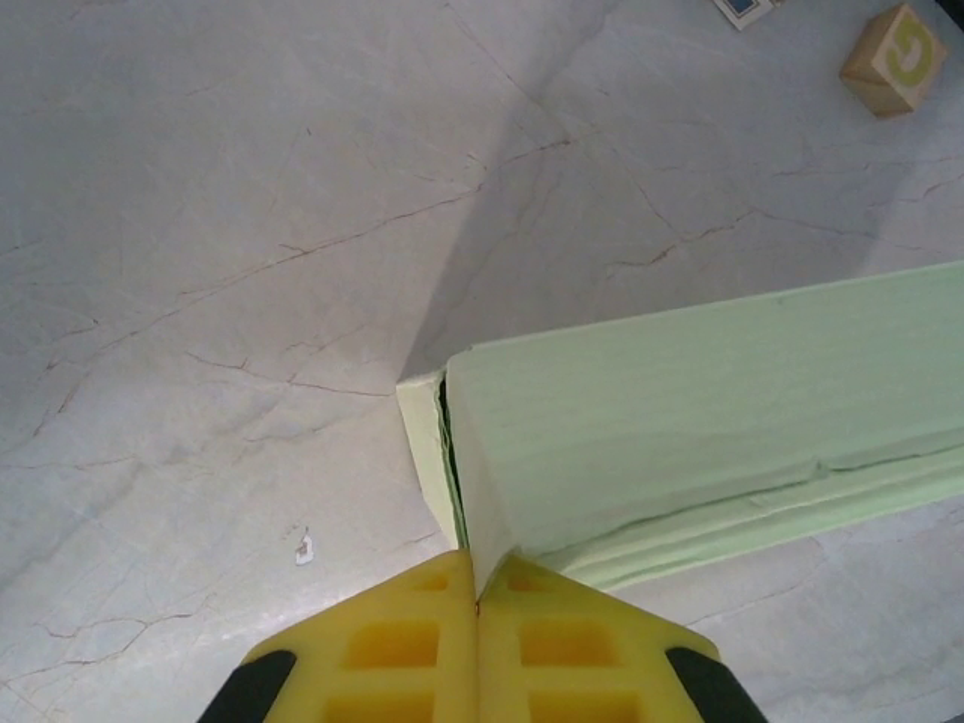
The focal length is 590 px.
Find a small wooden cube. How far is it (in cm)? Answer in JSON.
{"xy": [892, 67], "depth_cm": 22.6}
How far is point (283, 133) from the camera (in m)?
0.18
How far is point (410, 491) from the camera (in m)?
0.19
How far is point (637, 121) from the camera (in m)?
0.21
